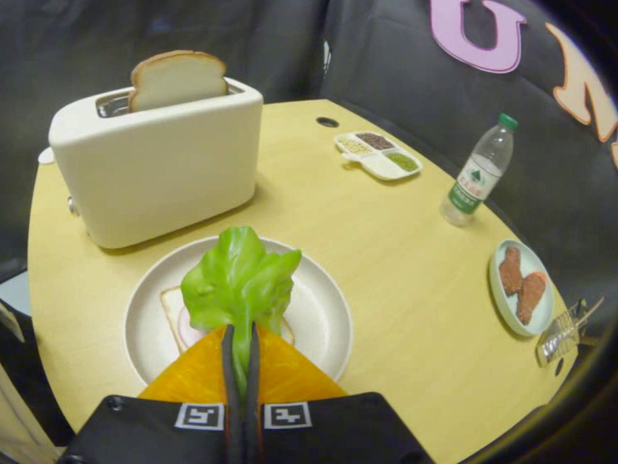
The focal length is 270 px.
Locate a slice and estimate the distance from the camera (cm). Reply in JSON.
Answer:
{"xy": [177, 78], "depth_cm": 18.0}

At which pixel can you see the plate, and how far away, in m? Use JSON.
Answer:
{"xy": [326, 315], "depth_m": 0.256}

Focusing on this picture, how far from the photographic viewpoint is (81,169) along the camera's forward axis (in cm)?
15.8

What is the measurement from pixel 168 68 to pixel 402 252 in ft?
1.211

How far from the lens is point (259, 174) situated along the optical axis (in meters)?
0.420

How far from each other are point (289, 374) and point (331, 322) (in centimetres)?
16.0

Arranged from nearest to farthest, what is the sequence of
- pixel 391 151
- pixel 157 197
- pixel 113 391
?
1. pixel 113 391
2. pixel 157 197
3. pixel 391 151

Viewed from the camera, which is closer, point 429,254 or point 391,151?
point 429,254

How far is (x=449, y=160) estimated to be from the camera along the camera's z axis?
64.1cm

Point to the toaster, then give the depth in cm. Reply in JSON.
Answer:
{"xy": [159, 164], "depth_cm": 21.1}

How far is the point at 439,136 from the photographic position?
2.051ft

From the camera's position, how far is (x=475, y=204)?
391 millimetres

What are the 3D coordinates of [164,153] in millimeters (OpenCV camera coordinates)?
(-123, -80, 206)

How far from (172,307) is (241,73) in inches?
29.67

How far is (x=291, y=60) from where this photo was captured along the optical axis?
658 mm

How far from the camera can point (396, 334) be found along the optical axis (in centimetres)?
28.5

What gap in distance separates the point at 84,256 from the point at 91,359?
0.142m

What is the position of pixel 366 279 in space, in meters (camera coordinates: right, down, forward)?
(0.073, 0.067, 0.328)

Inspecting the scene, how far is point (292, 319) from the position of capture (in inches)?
9.92

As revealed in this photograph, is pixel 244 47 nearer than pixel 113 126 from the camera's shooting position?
No
